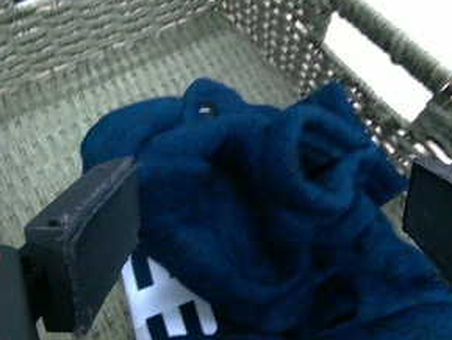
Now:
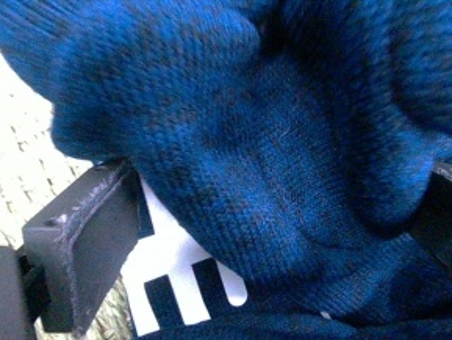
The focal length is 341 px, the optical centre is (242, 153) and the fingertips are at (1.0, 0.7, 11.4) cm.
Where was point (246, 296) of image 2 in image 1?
[216, 328]
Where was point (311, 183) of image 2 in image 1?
[248, 244]
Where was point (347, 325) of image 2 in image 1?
[285, 336]
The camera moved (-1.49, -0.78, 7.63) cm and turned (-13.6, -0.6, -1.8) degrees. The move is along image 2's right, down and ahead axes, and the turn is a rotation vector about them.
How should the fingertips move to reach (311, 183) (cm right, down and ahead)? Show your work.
Same point in image 1: (248, 244)
Lens distortion: small
With the camera's turn undone = (248, 244) rotated by (13.6, 0.6, 1.8) degrees = (250, 161)
Parallax in x = 250 − 311 = -61 px
Pixels from centre = 250 − 242 = 8 px
Depth = (focal length × move right − pixels from centre × move ahead) ÷ parallax = (341 × (-1.49) − 8 × 7.63) ÷ (-61) = (-508.09 − 61.04) ÷ (-61) = -569.13 ÷ (-61) = 9.3 cm
Right of the camera = (x − centre x) × depth ÷ focal length = (311 − 242) × 9.3 ÷ 341 = 1.9 cm
Down from the camera = (y − centre y) × depth ÷ focal length = (183 − 153) × 9.3 ÷ 341 = 0.8 cm
From the fingertips = (right, down, depth) − fingertips = (1.9, 0.8, 9.3) − (1.0, 0.7, 11.4) = (0.9, 0.1, -2.1) cm
Between the fingers? yes
